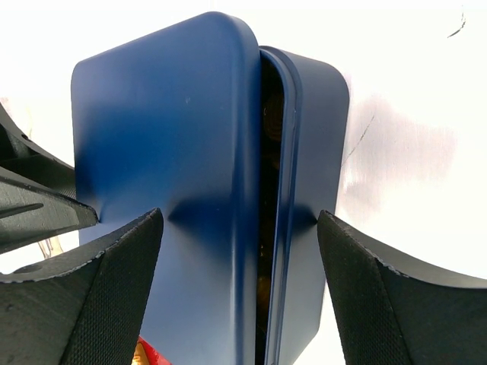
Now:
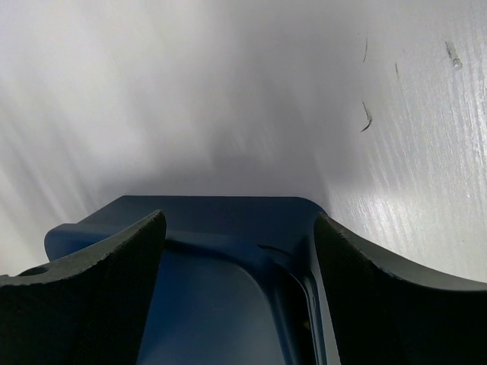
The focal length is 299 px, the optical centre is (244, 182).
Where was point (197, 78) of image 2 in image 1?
out of view
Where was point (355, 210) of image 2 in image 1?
[400, 140]
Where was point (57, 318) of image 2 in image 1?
on the gripper
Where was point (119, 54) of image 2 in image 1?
out of view
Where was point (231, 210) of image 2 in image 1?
hidden
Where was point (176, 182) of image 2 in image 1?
hidden
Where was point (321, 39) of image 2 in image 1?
out of view
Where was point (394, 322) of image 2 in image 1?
on the gripper
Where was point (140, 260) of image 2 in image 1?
on the gripper
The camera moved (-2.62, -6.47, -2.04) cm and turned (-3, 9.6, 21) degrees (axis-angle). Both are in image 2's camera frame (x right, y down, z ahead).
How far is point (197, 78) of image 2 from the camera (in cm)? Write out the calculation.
Match in image 1: out of view, so can't triangulate
Depth by eye ≈ 17.4 cm
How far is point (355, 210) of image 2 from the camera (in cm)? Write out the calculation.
Match in image 1: (400, 140)
Lens distortion: small
Without the rotation = (400, 140) rotated by (3, -9.6, -21) degrees = (317, 86)
Shift in y = 86 - 210 = -124 px
Pixels from centre = 86 - 182 = -96 px
Depth = (focal length * move down - pixels from centre * move ahead) / shift = (299 * (-6.47) - (-96) * (-2.04)) / (-124) = (-1934.53 - 195.84) / (-124) = -2130.37 / (-124) = 17.2 cm
